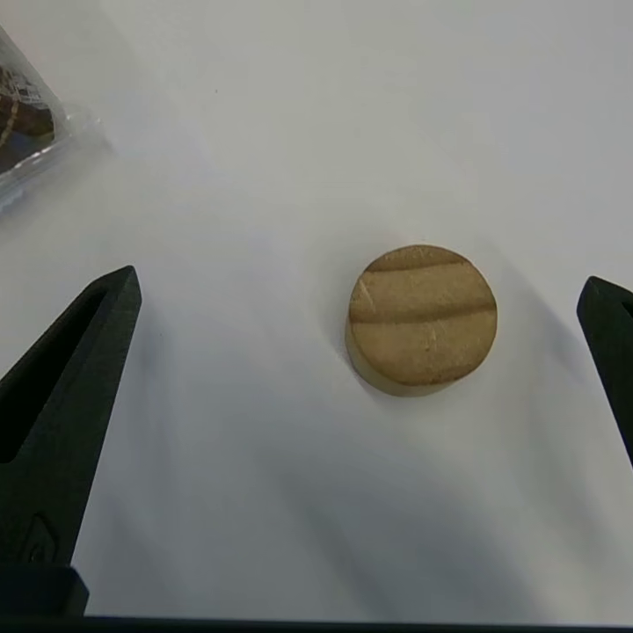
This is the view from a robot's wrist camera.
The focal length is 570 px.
Q: Do you know how wide the short tan wooden cylinder is? (Unit: millimetres) Roughly is fine.
A: Close to 33 mm.
Q: How far back from the lens is the short tan wooden cylinder? (Unit: millimetres) Roughly is fine.
A: Close to 125 mm.
